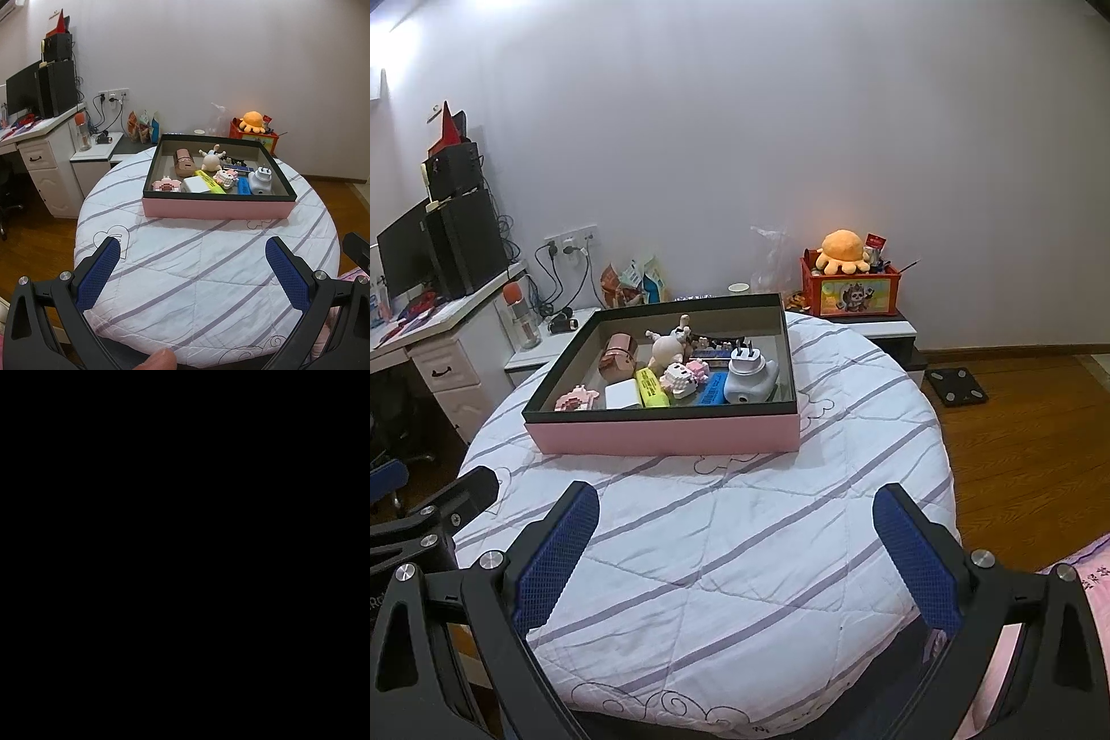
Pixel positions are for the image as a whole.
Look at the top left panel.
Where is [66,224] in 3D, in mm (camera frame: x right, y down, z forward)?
(-927, 300, 1120)

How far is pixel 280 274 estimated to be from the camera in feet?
0.261

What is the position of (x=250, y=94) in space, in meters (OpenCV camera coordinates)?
(0.493, -0.686, 1.137)

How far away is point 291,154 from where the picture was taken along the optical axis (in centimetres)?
146.7

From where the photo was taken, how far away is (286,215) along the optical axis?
0.306 metres

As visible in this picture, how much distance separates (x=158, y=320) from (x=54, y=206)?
1311 mm

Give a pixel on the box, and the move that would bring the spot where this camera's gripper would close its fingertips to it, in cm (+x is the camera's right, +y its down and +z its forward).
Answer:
(215, 209), offset (4.8, 0.6, 16.7)

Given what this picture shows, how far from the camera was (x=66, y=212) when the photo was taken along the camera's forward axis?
3.633 feet

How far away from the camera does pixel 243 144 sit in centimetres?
46.6

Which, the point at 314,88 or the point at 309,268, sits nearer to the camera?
the point at 309,268

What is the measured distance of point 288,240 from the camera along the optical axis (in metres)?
0.269

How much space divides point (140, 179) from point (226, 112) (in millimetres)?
1077

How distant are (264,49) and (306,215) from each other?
124.8 centimetres

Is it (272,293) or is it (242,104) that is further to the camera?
(242,104)

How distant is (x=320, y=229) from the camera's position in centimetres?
28.4

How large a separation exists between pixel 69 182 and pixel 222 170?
3.477 feet

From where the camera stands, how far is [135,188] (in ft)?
1.206

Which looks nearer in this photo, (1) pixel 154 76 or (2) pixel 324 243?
(2) pixel 324 243
